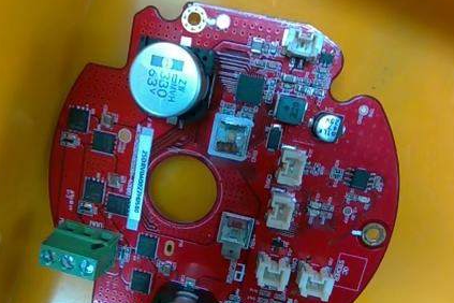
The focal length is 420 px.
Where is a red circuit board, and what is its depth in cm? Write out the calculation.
Pixel: (327, 219)
Edges: (55, 129), (393, 223)
Apparent size = √((393 − 55)² + (223 − 129)²) = 351 px
Physical size ≈ 9.1 cm
Distance from the camera = focal length × physical size / apparent size = 420 × 9.1 / 351 = 10.9 cm
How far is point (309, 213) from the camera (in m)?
0.108
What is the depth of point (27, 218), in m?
0.117
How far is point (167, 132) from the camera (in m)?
0.109
